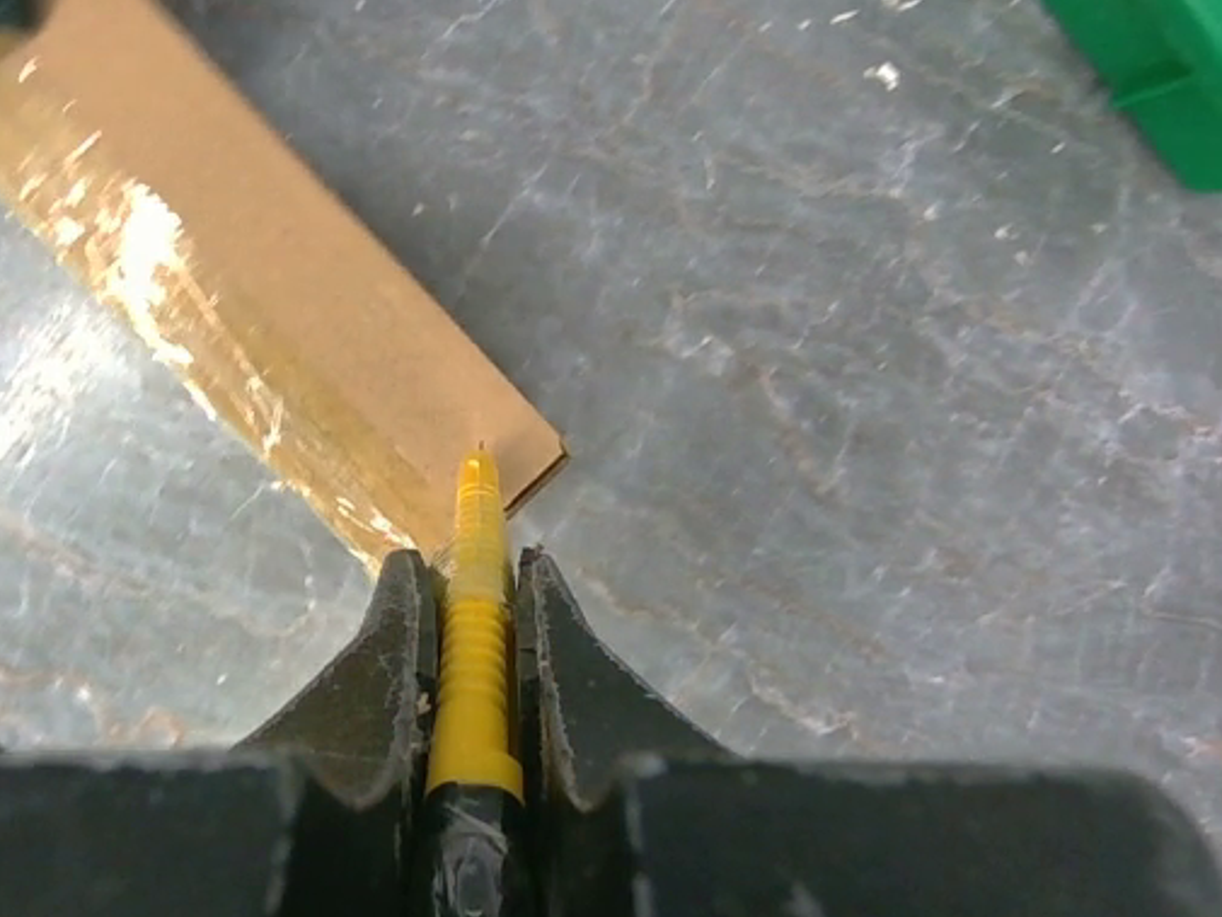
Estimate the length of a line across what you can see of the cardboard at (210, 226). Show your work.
True size ≈ 4.9 cm
Edge pixels: (121, 312), (289, 152)
Size in pixels = sqrt((289 - 121)^2 + (312 - 152)^2) = 232 px
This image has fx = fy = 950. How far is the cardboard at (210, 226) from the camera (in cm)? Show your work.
Distance = focal length * true size / size in pixels = 950 * 4.9 / 232 = 20.1 cm
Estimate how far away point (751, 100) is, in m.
0.297
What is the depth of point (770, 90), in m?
0.297
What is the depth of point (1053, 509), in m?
0.324
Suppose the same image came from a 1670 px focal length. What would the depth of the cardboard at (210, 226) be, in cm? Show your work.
Distance = focal length * true size / size in pixels = 1670 * 4.9 / 232 = 35.3 cm
